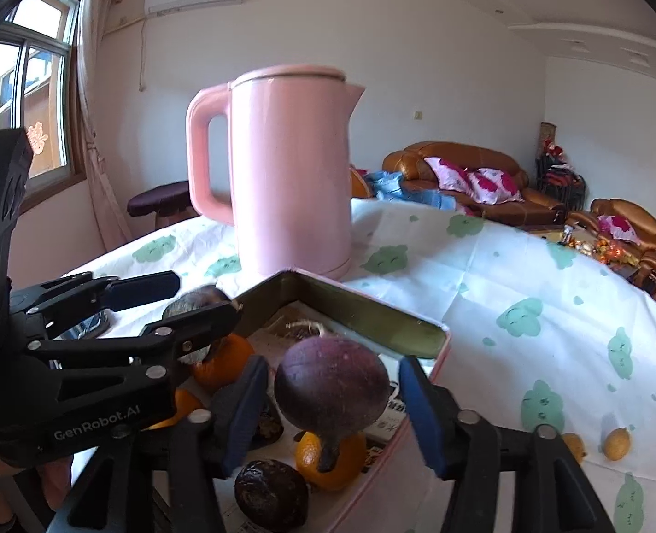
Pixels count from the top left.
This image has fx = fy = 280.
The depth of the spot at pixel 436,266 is 31.3 cm.
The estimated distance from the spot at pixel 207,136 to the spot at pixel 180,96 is 213.6 cm.
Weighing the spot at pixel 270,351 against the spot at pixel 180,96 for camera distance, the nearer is the spot at pixel 270,351.
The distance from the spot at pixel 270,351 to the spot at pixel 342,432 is 12.6 cm.
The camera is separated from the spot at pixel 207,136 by 28.2 cm.
